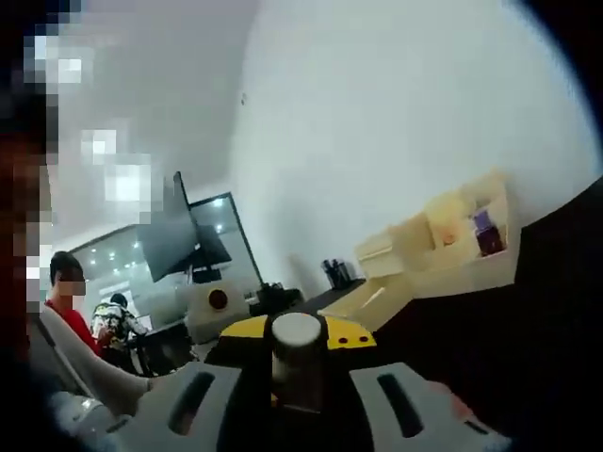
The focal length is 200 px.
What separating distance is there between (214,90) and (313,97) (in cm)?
119.4

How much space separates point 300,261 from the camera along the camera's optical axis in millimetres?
1340

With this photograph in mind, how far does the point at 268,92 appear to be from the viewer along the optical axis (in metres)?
1.004

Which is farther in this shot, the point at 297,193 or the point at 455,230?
the point at 297,193

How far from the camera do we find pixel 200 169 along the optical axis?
7.283 ft

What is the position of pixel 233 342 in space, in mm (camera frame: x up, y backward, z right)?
(-53, -76, -30)

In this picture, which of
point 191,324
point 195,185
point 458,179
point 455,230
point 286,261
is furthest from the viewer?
point 195,185

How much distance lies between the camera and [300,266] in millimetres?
1367

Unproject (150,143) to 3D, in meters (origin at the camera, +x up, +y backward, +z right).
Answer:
(0.812, -1.445, -1.477)

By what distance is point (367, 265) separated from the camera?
44.1cm

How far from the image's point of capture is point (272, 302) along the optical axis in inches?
55.04

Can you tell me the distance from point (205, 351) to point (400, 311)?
329mm

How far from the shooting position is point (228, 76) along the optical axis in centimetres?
125.0

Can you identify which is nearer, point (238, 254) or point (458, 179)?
point (458, 179)

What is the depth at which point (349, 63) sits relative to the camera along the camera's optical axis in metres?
0.482

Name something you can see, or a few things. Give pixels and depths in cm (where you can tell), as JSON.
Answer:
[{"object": "dark monitor", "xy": [174, 235], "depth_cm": 76.7}, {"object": "white cap", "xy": [297, 335]}, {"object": "drawer", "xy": [375, 299], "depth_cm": 30.6}, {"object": "pen cup", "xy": [334, 272], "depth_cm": 83.4}, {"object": "small purple bottle", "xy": [483, 232]}]

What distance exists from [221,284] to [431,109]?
1.826 ft

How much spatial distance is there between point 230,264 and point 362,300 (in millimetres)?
2470
